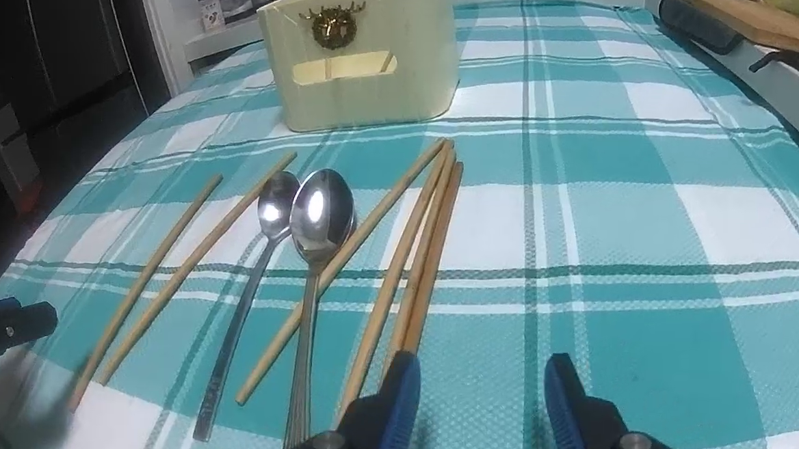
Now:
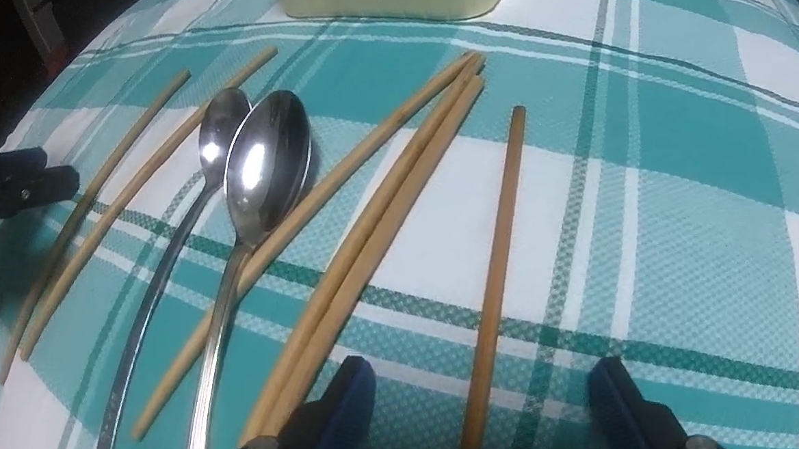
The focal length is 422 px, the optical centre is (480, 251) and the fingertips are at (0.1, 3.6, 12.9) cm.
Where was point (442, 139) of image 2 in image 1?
[441, 188]
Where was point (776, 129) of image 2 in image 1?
[662, 140]
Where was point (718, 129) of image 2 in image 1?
[618, 150]
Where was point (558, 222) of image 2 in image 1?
[521, 221]
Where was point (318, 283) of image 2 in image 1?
[381, 275]
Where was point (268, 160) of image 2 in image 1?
[326, 206]
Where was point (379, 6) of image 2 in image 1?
[367, 116]
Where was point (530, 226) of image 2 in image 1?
[504, 224]
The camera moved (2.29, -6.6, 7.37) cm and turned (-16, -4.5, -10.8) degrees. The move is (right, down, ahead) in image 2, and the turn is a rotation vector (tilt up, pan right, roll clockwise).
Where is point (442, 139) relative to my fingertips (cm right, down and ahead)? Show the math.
In image 1: (441, 188)
Lens distortion: small
Without the rotation = (441, 188) rotated by (16, 4.5, 10.8) degrees = (498, 56)
Shift in y = 56 - 139 = -83 px
Pixels from centre = 56 - 251 = -195 px
Depth = (focal length * move down - pixels from centre * move ahead) / shift = (422 * (-6.6) - (-195) * 7.37) / (-83) = (-2785.2 - (-1437.15)) / (-83) = -1348.05 / (-83) = 16.2 cm
Right of the camera = (x - centre x) * depth / focal length = (442 - 480) * 16.2 / 422 = -1.5 cm
Down from the camera = (y - centre y) * depth / focal length = (139 - 251) * 16.2 / 422 = -4.3 cm
From the fingertips = (right, down, depth) - fingertips = (-1.5, -4.3, 16.2) - (0.1, 3.6, 12.9) = (-1.6, -7.9, 3.3) cm
Is that point where the fingertips would close? no
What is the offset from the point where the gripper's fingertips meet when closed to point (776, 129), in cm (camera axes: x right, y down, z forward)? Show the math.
In image 1: (662, 140)
Lens distortion: too large to triangulate
Estimated depth: about 18.0 cm
Right of the camera: about 16.1 cm
Down from the camera: about -6.6 cm
From the fingertips = (right, down, depth) - fingertips = (16.1, -6.6, 18.0) - (0.1, 3.6, 12.9) = (16.0, -10.2, 5.1) cm
Is that point where the fingertips would close? no
